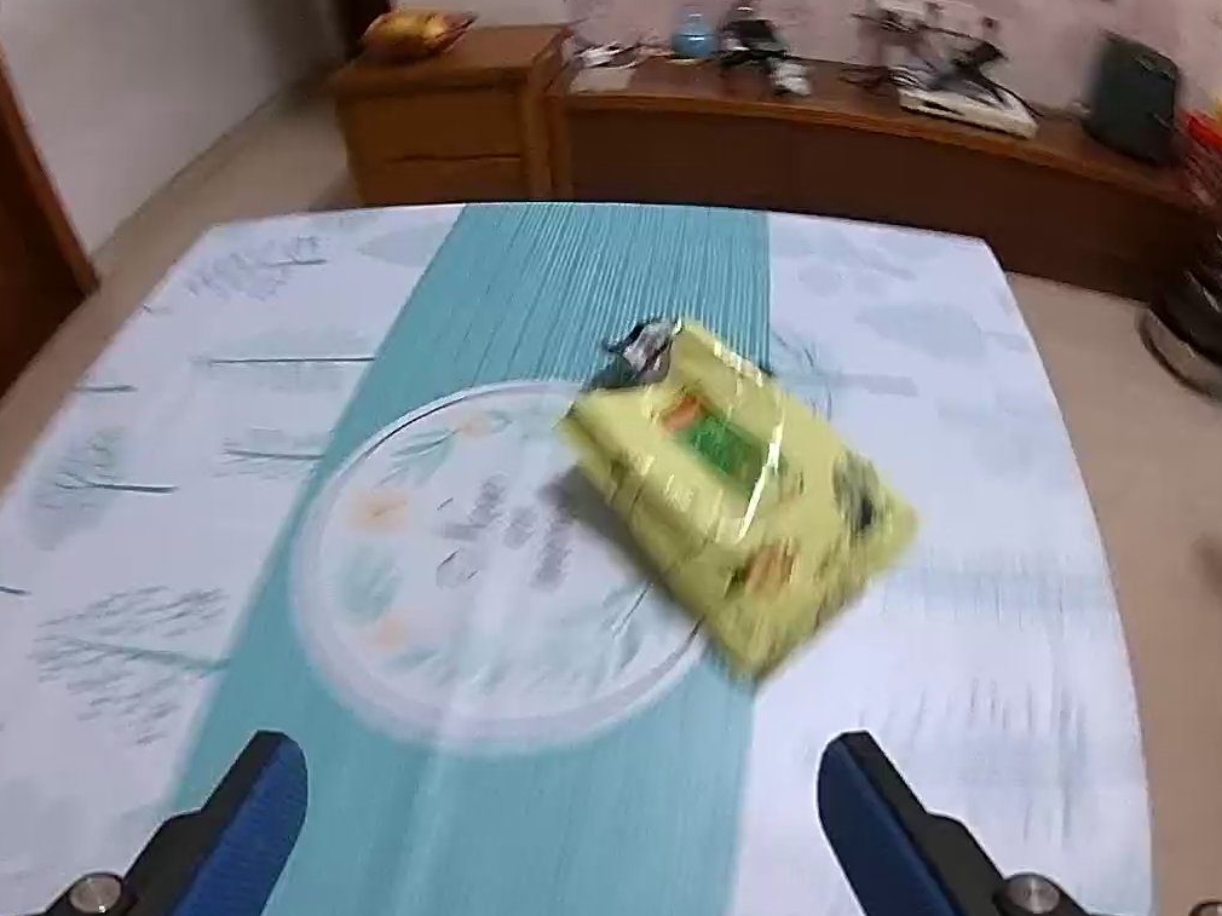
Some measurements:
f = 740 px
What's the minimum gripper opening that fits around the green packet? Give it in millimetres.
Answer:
132 mm
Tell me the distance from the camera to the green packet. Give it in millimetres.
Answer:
291 mm
